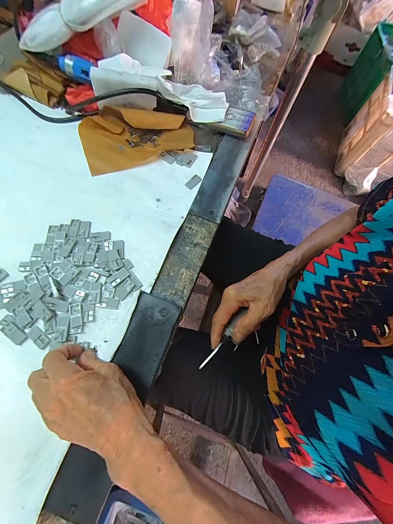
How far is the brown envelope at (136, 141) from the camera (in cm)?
35.7
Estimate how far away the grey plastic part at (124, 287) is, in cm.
27.2
